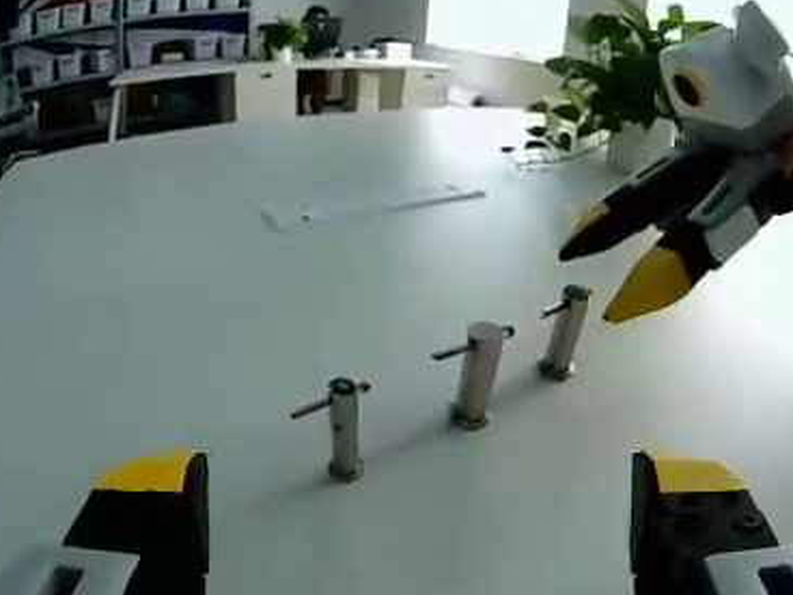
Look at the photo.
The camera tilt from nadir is 57 deg.
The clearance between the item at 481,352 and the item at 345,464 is 4 cm.
